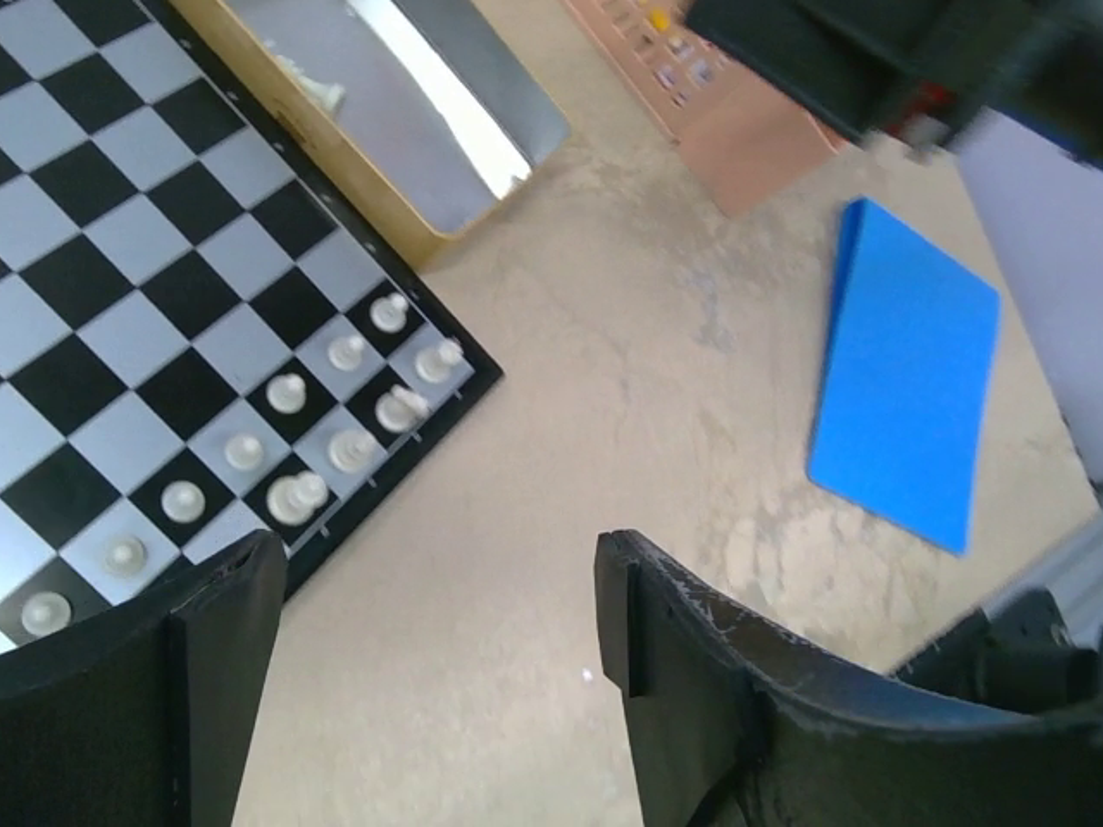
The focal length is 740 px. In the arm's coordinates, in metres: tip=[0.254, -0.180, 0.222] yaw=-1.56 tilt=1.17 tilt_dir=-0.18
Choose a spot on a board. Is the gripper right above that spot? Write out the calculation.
Board: pixel (59, 248)
Going straight down, the gripper lands at: (282, 597)
Gap right in the picture ≈ -0.105 m
Gap up in the picture ≈ 0.137 m
Picture right, in the arm's axes = (cos(yaw), sin(yaw)) = (cos(-1.56), sin(-1.56)) = (0.011, -1.000)
Picture up, in the arm's axes = (-sin(yaw), cos(yaw)) = (1.000, 0.011)
Move = gap right × picture right + gap up × picture up = -0.105 × (0.011, -1.000) + 0.137 × (1.000, 0.011) = (0.136, 0.107) m
New position = tip + move = (0.254, -0.180) + (0.136, 0.107) = (0.390, -0.073) m
Distance to move = √(0.136² + 0.107²) = 0.173 m
Lined up (within 0.02 m)? 0.173 ≥ 0.02, so no
